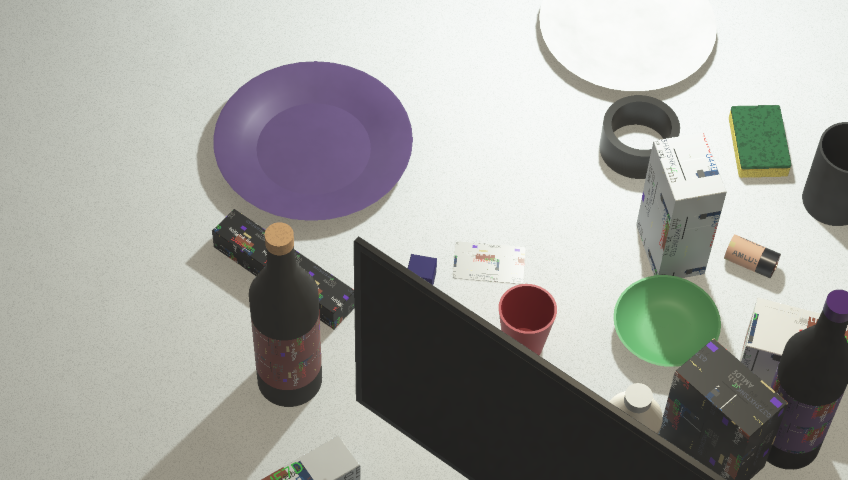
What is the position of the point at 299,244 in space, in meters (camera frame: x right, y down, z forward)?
(-0.153, 0.006, 2.302)

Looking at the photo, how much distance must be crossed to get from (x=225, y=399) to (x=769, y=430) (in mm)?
622

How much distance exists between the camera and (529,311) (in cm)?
221.3

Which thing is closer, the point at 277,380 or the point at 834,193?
the point at 277,380

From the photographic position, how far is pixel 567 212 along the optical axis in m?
2.338

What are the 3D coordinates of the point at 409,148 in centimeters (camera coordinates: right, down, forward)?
(-1.8, -11.5, 235.8)

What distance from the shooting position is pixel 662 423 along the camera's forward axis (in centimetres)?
213.5

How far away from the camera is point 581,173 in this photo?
7.783 ft

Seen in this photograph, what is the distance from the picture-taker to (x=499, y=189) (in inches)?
92.73

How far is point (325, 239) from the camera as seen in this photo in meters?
2.307

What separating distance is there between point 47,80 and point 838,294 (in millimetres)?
1081

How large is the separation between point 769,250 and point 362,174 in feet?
1.680

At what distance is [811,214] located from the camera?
7.681 ft

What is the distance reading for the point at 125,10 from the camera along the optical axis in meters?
2.506

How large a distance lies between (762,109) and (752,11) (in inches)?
7.43

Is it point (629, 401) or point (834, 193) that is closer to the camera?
point (629, 401)

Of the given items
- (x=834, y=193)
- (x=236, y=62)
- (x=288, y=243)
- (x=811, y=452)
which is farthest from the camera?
(x=236, y=62)
